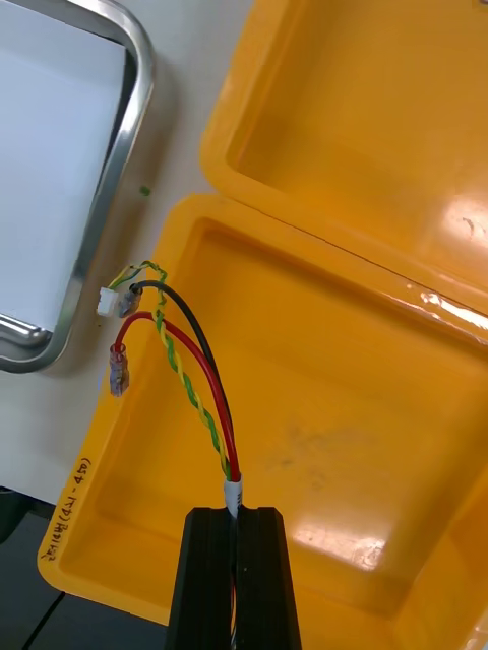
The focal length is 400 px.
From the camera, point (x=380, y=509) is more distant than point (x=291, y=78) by 75 mm.
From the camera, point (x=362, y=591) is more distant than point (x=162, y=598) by 67 mm.
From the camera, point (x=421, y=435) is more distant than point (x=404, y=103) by 56 mm.
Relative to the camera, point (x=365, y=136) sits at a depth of 288 mm.
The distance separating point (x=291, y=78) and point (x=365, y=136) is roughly 67 mm.
